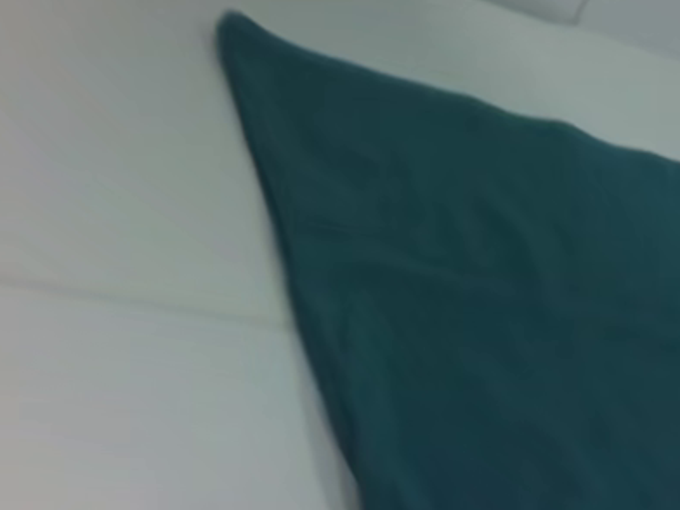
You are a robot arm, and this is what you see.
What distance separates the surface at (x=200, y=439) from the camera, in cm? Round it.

32cm

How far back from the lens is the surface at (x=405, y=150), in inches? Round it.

23in

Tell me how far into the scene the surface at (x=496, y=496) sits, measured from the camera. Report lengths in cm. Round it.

35cm

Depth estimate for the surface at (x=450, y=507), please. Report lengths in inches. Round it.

13in

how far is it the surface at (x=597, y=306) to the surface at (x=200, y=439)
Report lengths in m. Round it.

0.25m

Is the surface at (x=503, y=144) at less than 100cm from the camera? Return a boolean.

True

